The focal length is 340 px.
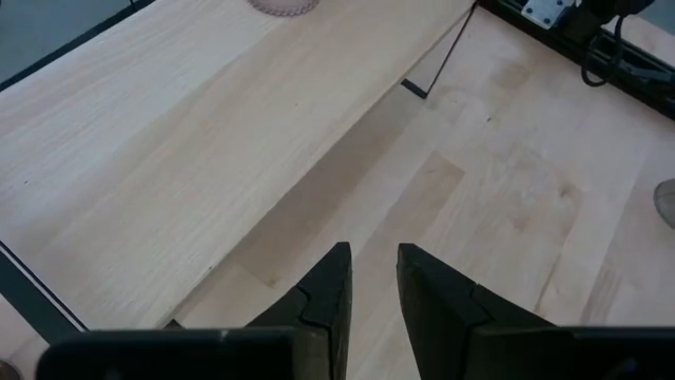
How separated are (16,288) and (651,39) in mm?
832

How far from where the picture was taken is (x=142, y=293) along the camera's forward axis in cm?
19.3

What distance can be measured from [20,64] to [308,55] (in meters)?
1.717

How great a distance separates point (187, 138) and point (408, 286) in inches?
7.77

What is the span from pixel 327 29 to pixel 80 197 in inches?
8.70

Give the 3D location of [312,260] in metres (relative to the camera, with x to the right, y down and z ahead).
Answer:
(-0.029, 0.070, 0.361)

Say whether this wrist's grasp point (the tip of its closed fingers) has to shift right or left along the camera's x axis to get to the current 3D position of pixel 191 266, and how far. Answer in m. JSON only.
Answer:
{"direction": "left", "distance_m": 0.099}

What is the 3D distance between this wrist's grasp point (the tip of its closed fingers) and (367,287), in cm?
26.0

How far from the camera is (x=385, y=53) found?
0.285 m

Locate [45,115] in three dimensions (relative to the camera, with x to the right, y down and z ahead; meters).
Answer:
(-0.198, -0.052, 0.227)

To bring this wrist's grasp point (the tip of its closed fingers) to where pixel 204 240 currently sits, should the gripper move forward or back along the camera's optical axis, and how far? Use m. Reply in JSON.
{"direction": "forward", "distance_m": 0.100}

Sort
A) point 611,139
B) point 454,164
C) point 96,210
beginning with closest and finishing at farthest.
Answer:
point 96,210 < point 454,164 < point 611,139

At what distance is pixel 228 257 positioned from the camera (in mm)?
213

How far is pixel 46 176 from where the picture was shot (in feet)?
0.693

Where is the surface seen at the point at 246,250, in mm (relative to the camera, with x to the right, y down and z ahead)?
(-98, 60, 356)

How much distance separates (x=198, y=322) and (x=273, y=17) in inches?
11.25

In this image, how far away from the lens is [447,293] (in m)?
0.070

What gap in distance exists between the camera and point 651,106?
50.3cm

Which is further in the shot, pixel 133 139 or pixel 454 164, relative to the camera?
pixel 454 164

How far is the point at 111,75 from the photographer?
0.806 ft

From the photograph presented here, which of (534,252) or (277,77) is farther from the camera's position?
(534,252)

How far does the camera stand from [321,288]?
0.074 metres

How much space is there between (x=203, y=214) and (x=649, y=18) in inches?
30.71

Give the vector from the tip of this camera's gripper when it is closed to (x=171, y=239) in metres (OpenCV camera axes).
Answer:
(-0.113, 0.009, 0.097)

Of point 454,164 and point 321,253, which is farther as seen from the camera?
point 454,164

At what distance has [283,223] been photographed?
37.2 centimetres

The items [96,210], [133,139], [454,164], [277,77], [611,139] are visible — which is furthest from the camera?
[611,139]
